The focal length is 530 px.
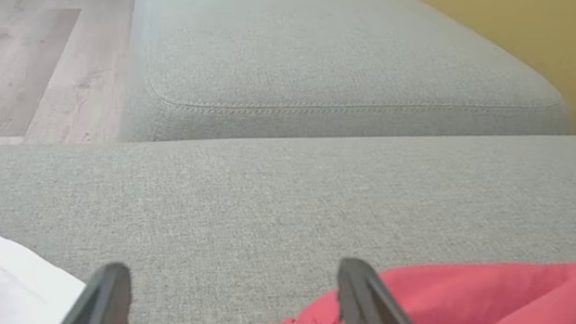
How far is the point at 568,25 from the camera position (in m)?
0.789

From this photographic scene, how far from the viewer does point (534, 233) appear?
329 mm

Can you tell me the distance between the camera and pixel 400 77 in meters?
0.669

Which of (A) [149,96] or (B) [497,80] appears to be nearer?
(A) [149,96]

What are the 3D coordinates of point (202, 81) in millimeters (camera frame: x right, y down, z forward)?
(-99, -91, 619)

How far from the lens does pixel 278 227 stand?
1.026 feet

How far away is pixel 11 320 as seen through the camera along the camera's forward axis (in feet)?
0.718

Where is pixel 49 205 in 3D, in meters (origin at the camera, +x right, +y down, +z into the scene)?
(-0.149, 0.026, 0.318)

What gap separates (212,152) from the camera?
0.413m

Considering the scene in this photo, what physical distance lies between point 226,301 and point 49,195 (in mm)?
156

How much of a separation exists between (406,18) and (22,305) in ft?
2.573

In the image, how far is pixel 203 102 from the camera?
1.956ft

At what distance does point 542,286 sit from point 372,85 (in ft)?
1.462

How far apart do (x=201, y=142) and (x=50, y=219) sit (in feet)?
0.508

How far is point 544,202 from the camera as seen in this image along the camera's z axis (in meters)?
0.366

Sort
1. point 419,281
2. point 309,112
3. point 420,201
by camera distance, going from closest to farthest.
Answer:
point 419,281 < point 420,201 < point 309,112

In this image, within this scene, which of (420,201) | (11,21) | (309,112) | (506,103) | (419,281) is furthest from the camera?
(11,21)

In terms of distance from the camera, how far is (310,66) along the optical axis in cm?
66.2

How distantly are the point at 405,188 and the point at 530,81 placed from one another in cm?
44.4

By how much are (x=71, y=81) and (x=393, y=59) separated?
1.112 m

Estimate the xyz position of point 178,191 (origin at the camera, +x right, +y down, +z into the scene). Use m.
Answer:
(-0.072, 0.019, 0.343)

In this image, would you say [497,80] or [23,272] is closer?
[23,272]

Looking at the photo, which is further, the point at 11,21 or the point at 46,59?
the point at 11,21
